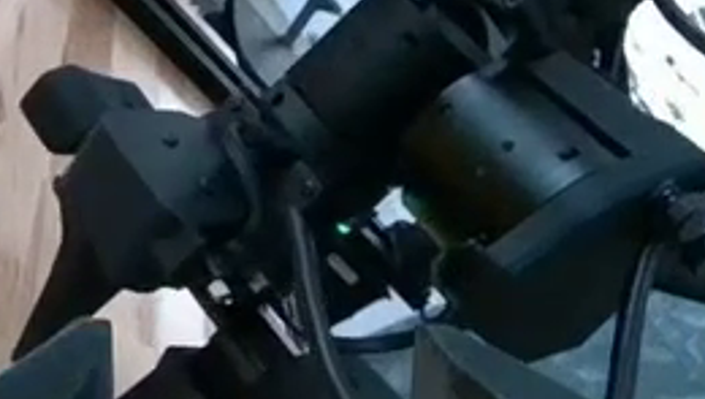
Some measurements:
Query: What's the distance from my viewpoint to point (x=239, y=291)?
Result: Depth: 30.7 centimetres.
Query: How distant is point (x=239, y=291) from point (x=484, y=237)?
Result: Somewhere around 9.1 centimetres.
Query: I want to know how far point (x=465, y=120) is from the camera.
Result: 27.4 centimetres from the camera.
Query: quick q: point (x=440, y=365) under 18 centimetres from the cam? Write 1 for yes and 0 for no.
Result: 1
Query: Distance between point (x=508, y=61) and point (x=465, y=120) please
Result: About 2.8 centimetres, straight-line.
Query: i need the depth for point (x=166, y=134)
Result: Depth: 28.7 centimetres.
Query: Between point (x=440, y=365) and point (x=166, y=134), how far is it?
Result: Somewhere around 20.8 centimetres.
